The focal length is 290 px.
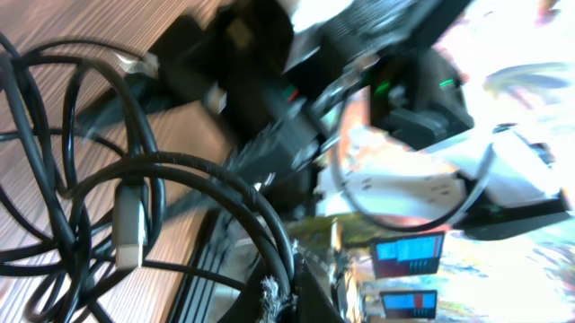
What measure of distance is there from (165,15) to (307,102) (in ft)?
1.075

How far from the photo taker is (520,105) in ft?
3.001

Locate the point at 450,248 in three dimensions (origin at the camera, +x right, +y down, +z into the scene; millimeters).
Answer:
(976, 519, 1744)

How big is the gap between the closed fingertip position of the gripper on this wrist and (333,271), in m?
1.391

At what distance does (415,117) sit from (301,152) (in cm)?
12.2

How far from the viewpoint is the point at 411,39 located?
205 mm

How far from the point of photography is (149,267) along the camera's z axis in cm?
33.4

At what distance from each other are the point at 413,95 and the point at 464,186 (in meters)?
0.239

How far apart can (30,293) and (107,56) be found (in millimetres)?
226

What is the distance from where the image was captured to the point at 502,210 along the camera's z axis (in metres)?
0.355

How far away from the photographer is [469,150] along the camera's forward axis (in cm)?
29.2

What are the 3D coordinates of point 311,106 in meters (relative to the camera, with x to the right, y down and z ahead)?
(0.013, -0.031, 0.160)

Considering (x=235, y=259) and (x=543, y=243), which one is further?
(x=543, y=243)

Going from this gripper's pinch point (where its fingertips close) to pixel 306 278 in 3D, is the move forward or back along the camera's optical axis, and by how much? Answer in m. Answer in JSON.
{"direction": "back", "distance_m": 0.023}

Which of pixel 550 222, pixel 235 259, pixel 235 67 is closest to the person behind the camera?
pixel 235 67

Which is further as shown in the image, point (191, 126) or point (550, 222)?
point (191, 126)

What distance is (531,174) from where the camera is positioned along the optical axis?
12.18 inches

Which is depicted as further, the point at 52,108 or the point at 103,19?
the point at 103,19

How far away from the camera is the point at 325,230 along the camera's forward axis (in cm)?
158.6

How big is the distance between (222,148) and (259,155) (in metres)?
0.368

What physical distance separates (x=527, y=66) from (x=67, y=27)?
107.0cm

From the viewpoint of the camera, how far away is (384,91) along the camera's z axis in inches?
9.02

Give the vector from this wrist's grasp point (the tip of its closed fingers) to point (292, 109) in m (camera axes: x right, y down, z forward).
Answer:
(0.003, -0.061, 0.058)

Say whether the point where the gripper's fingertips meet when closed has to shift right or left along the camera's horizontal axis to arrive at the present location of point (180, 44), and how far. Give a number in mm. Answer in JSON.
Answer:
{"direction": "left", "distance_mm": 54}

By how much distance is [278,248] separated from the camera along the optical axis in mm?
81

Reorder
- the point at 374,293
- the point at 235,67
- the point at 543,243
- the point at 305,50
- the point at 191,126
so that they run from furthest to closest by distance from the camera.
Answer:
the point at 374,293 > the point at 543,243 > the point at 191,126 > the point at 235,67 > the point at 305,50

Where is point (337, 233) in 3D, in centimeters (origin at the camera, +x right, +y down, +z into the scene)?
(26.5, 38.8, 157.9)
